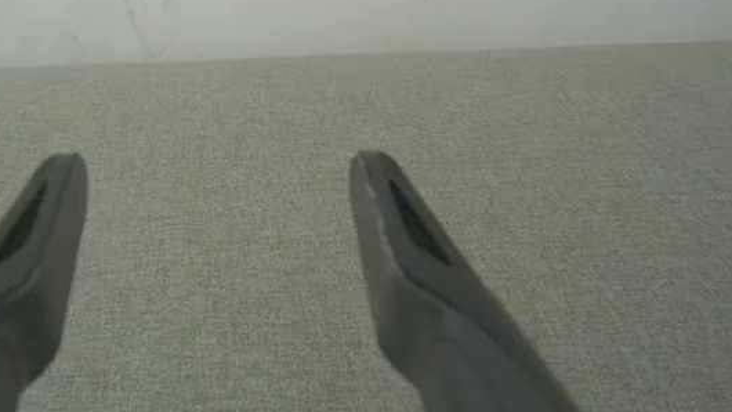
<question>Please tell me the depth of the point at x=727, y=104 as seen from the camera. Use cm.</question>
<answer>~44.0 cm</answer>
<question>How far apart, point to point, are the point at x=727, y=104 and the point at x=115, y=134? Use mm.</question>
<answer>~362 mm</answer>
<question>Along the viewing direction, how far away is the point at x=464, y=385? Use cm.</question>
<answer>~7.5 cm</answer>
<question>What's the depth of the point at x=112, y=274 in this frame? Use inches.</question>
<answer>~11.6 in</answer>
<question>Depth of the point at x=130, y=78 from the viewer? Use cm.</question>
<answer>~44.2 cm</answer>
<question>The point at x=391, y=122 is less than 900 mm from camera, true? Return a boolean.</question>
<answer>true</answer>
